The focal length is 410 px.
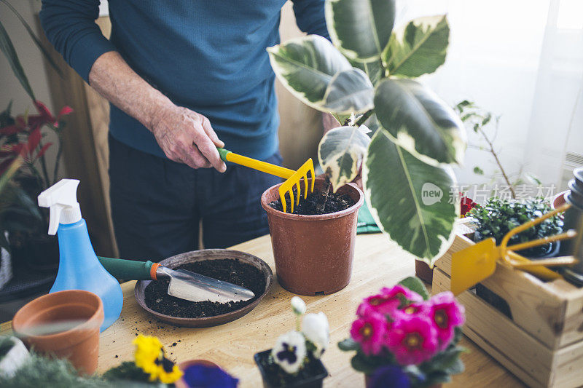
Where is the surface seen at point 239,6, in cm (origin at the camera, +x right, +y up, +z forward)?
(-14, 51, 112)

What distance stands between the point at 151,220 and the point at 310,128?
1.20m

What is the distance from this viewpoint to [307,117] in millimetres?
2236

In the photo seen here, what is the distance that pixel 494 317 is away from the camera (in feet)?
2.19

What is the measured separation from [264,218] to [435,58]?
2.91 feet

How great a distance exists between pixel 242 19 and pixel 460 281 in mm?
889

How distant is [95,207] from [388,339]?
2.07 m

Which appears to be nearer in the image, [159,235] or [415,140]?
[415,140]

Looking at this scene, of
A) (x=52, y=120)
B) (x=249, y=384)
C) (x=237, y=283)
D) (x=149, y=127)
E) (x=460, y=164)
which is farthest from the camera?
(x=52, y=120)

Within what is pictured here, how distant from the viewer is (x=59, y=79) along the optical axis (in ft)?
6.57

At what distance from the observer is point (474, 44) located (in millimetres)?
1567

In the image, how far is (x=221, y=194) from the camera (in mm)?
1312

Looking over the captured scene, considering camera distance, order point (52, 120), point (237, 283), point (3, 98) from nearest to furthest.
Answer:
point (237, 283), point (52, 120), point (3, 98)

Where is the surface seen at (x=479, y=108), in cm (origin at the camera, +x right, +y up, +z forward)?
(70, 31, 152)

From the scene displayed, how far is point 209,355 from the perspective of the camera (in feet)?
2.32

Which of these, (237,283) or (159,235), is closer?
(237,283)

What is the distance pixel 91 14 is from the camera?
1.18 meters

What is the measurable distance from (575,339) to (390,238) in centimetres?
29

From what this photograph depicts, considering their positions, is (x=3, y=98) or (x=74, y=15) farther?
(x=3, y=98)

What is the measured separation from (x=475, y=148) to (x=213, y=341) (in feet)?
4.44

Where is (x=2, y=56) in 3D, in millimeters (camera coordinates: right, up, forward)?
(-1351, 644, 1927)

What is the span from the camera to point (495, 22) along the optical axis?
4.83ft

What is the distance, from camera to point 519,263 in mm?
599
